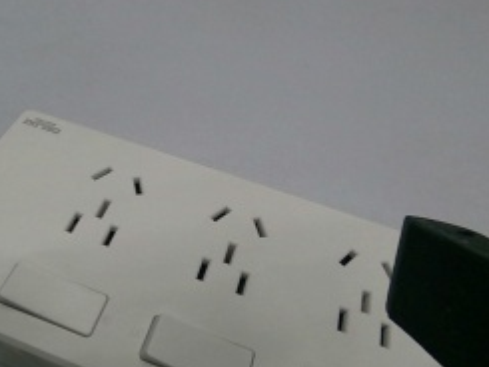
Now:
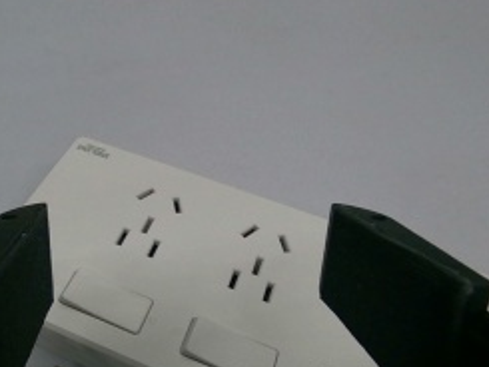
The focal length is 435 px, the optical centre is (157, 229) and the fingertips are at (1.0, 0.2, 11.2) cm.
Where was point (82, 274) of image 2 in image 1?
[24, 267]
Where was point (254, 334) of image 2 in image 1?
[226, 332]
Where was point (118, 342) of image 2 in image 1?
[66, 346]
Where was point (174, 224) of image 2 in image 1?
[134, 207]
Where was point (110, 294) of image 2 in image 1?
[57, 290]
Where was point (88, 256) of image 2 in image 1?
[32, 245]
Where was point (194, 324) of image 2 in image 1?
[156, 322]
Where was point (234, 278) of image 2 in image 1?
[203, 267]
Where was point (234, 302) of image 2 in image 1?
[203, 295]
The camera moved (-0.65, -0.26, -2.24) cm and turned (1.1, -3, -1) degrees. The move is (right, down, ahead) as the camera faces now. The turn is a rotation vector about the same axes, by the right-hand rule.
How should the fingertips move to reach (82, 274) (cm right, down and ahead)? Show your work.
Same point in image 1: (24, 267)
Lens distortion: small
Corrected for the turn = (24, 267) rotated by (-1.1, 3, 1) degrees = (48, 273)
Shift in x = 48 − 82 = -34 px
Pixels from centre = 48 − 157 = -109 px
Depth = (focal length × move right − pixels from centre × move ahead) / shift = (435 × (-0.65) − (-109) × (-2.24)) / (-34) = (-282.75 − 244.16) / (-34) = -526.91 / (-34) = 15.5 cm
Right of the camera = (x − centre x) × depth / focal length = (82 − 157) × 15.5 / 435 = -2.7 cm
Down from the camera = (y − centre y) × depth / focal length = (274 − 229) × 15.5 / 435 = 1.6 cm
From the fingertips = (right, down, depth) − fingertips = (-2.7, 1.6, 15.5) − (1.0, 0.2, 11.2) = (-3.7, 1.4, 4.3) cm
Is that point where the fingertips would close? no
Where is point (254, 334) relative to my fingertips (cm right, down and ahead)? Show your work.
Same point in image 1: (226, 332)
Lens distortion: small
Corrected for the turn = (226, 332) rotated by (-1.1, 3, 1) degrees = (248, 343)
Shift in y = 343 − 334 = 9 px, too small to triangulate
Depth by eye ≈ 14.5 cm
Right of the camera = (x − centre x) × depth / focal length = (254 − 157) × 14.5 / 435 = 3.2 cm
Down from the camera = (y − centre y) × depth / focal length = (334 − 229) × 14.5 / 435 = 3.5 cm
From the fingertips = (right, down, depth) − fingertips = (3.2, 3.5, 14.5) − (1.0, 0.2, 11.2) = (2.2, 3.3, 3.3) cm
Is that point where the fingertips would close? no
